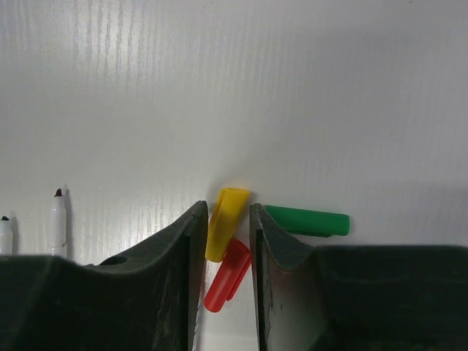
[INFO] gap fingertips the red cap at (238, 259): 0.029 m
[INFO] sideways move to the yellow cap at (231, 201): left 0.001 m
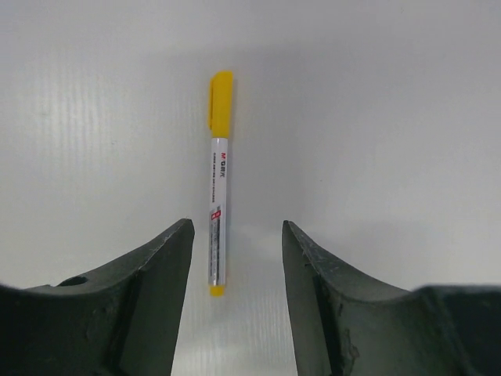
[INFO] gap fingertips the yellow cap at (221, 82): 0.095 m
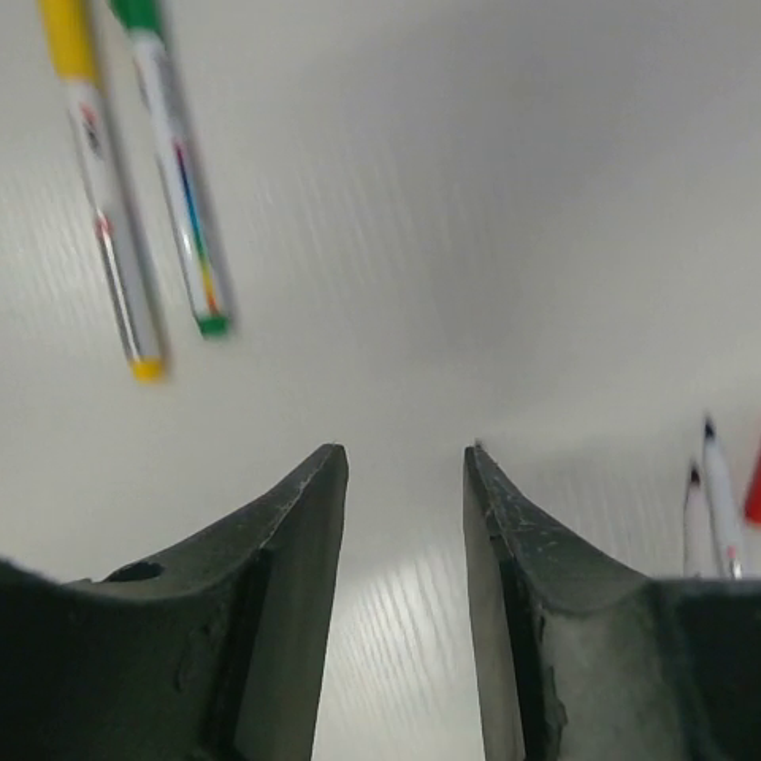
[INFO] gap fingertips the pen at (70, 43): 0.182 m
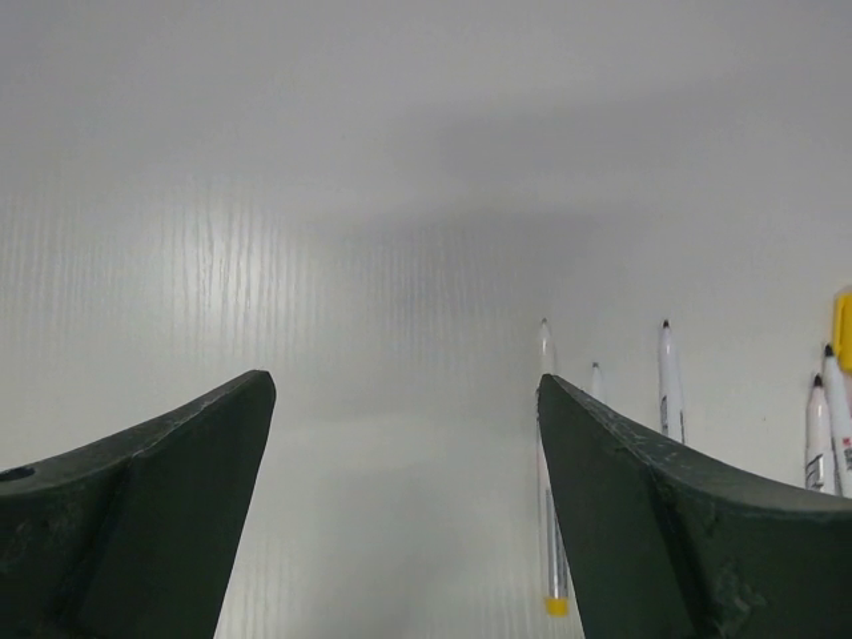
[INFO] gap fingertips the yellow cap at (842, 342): 0.232 m
